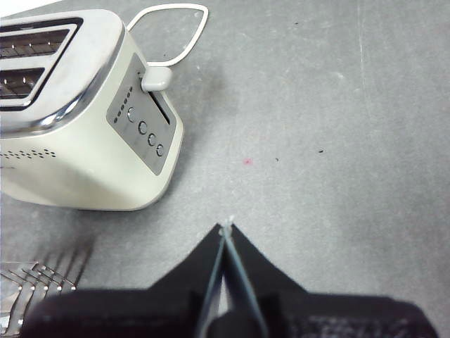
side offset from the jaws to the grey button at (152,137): left: 8.3 cm
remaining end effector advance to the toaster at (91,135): 14.5 cm
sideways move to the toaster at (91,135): left: 11.7 cm
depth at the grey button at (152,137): 33.9 cm
